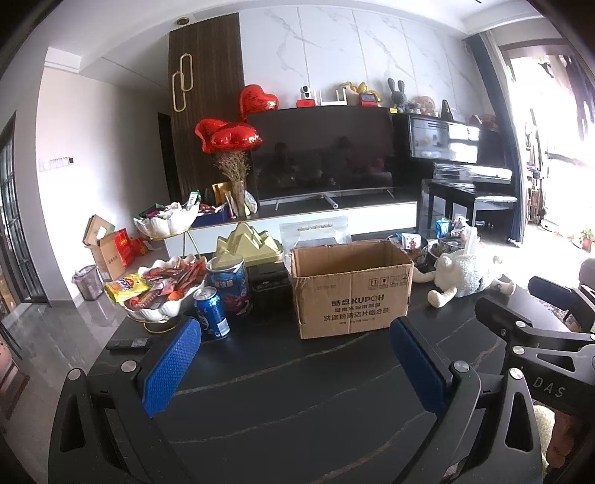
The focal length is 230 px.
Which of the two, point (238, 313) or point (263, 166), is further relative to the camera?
point (263, 166)

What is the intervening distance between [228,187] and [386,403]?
1715mm

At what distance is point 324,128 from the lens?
5.121ft

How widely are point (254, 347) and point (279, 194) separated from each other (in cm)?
147.3

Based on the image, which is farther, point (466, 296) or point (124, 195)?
point (124, 195)

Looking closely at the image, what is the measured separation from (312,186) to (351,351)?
1533 mm

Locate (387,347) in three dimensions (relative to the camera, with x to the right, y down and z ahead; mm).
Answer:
(184, 188, 402)

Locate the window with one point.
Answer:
[558, 149]

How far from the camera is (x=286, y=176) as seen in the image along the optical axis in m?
1.708

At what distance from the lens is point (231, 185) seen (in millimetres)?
1685

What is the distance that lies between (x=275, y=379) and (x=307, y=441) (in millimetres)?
139

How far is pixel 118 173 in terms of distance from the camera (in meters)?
2.049

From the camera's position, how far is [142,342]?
442mm

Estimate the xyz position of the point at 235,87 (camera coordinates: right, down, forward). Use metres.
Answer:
(-0.481, -1.335, 1.448)

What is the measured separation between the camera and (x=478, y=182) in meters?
1.415

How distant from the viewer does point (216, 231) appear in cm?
151.4

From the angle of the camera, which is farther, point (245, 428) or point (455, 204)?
point (455, 204)

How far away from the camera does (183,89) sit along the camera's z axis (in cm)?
133.1
